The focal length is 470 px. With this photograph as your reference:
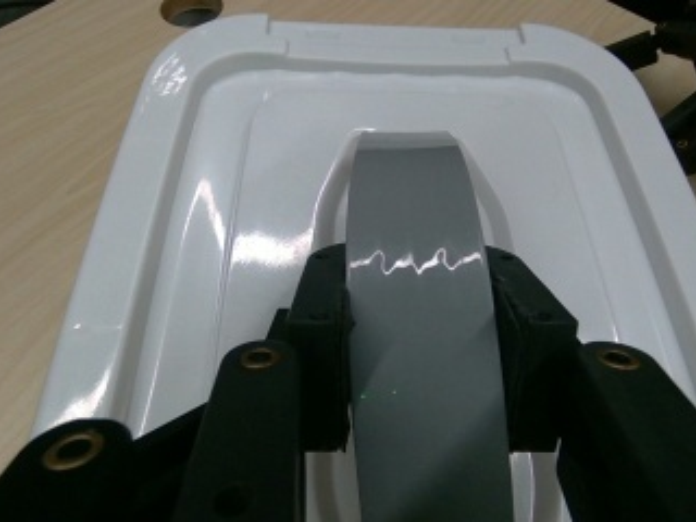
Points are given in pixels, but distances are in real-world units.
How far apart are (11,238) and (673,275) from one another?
0.33 metres

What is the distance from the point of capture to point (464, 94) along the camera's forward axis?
0.617ft

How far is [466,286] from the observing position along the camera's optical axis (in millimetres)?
87

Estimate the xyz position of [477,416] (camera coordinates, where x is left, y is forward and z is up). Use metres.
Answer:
(-0.022, 0.078, -0.026)

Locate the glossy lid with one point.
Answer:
[225,172]

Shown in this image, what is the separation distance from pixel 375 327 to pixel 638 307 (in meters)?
0.10

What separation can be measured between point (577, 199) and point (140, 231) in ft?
0.48

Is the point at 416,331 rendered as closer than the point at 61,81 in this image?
Yes

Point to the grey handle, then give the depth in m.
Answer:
(414, 196), 0.098 m

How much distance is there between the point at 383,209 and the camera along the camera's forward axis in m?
0.10

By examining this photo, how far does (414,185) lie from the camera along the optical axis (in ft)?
0.33

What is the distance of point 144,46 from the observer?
363 millimetres

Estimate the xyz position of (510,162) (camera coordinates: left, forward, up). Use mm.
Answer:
(-61, 176, 37)

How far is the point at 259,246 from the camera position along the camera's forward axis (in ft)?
0.51

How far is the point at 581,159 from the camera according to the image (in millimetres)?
174

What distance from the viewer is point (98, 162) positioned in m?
0.31

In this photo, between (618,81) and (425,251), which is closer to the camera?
(425,251)

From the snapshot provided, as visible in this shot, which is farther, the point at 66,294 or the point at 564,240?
the point at 66,294

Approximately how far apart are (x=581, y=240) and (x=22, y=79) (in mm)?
385
